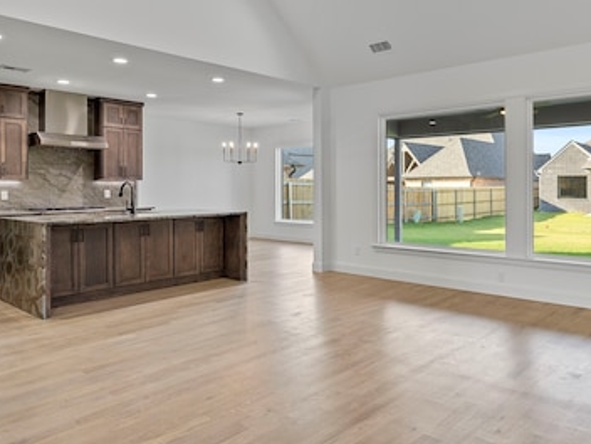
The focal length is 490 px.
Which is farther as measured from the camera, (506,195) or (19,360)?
(506,195)

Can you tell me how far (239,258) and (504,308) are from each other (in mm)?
3457

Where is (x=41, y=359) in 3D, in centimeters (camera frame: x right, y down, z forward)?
(-187, 100, 393)

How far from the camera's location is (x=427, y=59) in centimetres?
597

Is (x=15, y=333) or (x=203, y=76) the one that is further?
(x=203, y=76)

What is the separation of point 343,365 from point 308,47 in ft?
15.1

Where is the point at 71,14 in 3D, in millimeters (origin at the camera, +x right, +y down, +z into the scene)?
(-2027, -1902, 4540)

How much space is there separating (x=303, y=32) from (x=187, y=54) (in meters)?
1.72

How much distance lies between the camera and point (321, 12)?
19.2ft

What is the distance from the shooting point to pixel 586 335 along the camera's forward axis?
4130mm

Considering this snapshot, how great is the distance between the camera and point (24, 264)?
5.45m

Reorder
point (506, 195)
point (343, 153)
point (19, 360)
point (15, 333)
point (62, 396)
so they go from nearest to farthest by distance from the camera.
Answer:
point (62, 396), point (19, 360), point (15, 333), point (506, 195), point (343, 153)

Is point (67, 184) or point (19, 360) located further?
point (67, 184)

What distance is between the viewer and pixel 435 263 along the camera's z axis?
629cm

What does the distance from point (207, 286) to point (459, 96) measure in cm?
400

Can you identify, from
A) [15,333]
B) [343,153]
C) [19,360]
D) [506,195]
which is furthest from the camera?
[343,153]

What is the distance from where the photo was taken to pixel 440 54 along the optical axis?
5.79 meters

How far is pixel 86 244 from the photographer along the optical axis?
18.8 feet

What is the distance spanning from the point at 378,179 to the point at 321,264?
1.57m

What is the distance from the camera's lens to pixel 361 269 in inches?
281

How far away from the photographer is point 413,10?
527cm

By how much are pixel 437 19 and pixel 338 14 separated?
4.01 feet

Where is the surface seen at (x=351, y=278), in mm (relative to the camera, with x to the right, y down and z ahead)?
(807, 768, 6905)
